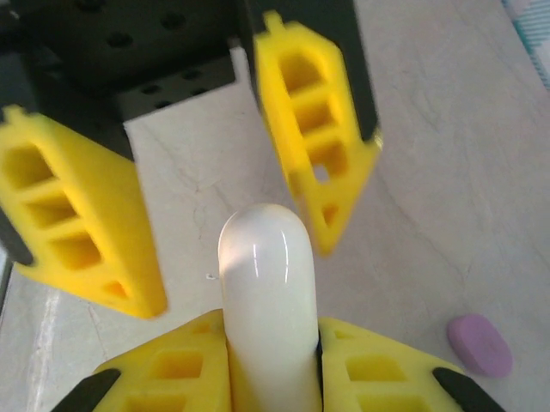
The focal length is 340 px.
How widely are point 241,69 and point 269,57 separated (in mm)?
375

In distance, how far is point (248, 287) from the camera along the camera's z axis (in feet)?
0.227

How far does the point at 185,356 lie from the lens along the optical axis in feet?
0.231

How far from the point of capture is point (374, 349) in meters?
0.071

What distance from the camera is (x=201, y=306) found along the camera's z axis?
29.8 centimetres

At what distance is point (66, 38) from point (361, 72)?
0.238 ft

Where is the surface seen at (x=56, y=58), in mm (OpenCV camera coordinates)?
(-55, -38, 86)

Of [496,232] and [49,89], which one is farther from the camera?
[496,232]

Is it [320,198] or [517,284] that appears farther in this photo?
[517,284]

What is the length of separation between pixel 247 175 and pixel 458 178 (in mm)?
270

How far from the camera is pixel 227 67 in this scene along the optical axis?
4.70 inches

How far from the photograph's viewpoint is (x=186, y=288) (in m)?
0.302

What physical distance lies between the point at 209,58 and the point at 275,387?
0.099m

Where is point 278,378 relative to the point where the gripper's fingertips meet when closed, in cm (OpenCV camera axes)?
(0.0, -0.1, -2.5)

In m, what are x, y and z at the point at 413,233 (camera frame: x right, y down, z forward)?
(0.160, 0.030, 0.377)

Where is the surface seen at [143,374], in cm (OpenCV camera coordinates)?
(-2.4, 3.2, 6.4)

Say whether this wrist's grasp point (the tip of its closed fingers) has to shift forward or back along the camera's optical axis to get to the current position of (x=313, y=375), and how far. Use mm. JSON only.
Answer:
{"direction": "back", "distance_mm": 22}

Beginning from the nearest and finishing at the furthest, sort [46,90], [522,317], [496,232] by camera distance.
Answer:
[46,90] < [522,317] < [496,232]

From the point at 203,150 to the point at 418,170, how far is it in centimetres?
26.2

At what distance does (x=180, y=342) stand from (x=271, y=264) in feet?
0.091

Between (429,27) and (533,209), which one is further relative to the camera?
(429,27)

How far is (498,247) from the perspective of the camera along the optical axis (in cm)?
39.4

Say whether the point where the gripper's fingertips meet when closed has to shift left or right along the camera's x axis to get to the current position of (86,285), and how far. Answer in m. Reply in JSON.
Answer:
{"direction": "left", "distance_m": 0.049}

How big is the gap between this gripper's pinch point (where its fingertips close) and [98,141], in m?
0.075

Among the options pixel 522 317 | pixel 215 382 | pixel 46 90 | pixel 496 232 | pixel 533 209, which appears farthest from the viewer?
pixel 533 209

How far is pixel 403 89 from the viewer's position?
0.471 m

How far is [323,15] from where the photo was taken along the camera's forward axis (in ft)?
0.252
